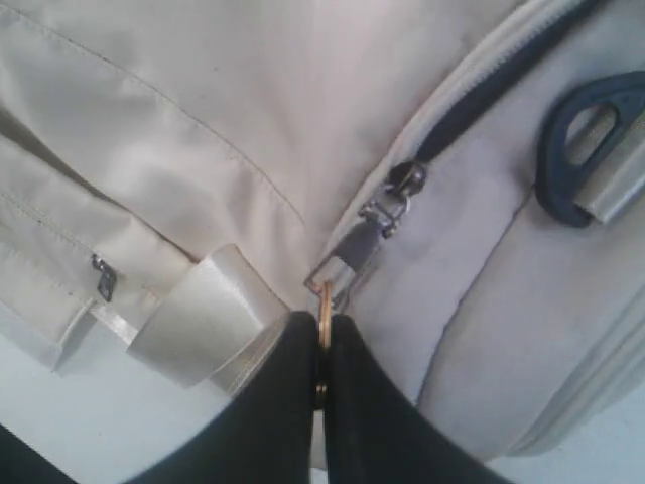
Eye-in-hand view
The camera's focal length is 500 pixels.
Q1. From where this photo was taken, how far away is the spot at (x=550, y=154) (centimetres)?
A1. 16.0 centimetres

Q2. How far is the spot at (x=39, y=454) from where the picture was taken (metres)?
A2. 0.352 metres

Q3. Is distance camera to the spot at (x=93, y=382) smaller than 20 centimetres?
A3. no

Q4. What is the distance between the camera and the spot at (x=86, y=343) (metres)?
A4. 0.345 metres

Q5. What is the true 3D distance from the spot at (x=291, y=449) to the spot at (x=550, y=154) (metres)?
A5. 0.132 metres

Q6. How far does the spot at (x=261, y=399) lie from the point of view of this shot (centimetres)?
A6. 8.0 centimetres

